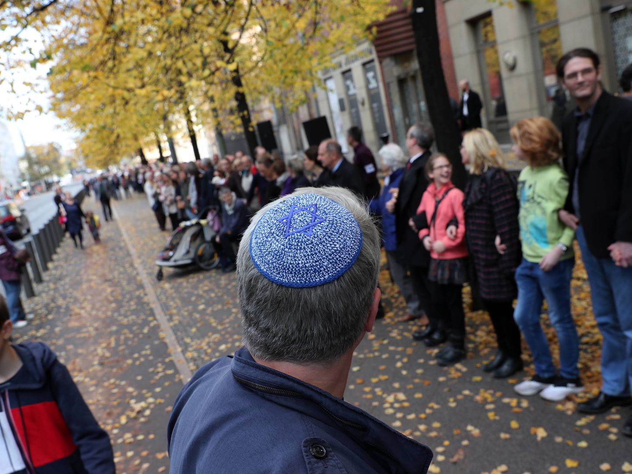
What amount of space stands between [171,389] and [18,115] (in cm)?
514

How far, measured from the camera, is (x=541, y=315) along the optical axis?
6676mm

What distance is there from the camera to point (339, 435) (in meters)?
1.25

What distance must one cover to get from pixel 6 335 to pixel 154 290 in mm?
9653

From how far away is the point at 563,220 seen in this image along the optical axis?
4.29 m

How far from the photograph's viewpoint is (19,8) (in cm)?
763

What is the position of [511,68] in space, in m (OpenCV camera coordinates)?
(5.50, -4.75, 16.79)

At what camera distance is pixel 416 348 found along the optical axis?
647cm

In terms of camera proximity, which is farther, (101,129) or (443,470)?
(101,129)

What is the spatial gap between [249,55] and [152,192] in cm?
865

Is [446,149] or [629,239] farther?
[446,149]

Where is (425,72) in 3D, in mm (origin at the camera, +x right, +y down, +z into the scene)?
(1254, -1883, 6838)

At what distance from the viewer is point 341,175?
7296 mm

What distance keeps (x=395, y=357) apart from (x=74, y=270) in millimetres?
13498

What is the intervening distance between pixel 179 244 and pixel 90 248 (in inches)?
408

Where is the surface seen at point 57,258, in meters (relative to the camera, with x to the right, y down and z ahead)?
(-8.96, 0.74, 20.69)

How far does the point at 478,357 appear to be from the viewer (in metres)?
5.86

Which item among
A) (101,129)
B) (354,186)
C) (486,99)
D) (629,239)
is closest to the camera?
(629,239)

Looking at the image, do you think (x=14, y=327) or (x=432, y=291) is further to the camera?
(x=14, y=327)

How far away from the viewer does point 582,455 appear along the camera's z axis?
3995 mm

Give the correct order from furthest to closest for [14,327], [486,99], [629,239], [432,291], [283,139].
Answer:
[283,139] > [486,99] > [14,327] > [432,291] > [629,239]

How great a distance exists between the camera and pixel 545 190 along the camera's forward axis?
4337mm

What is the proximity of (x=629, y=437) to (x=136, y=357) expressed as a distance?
21.4 ft
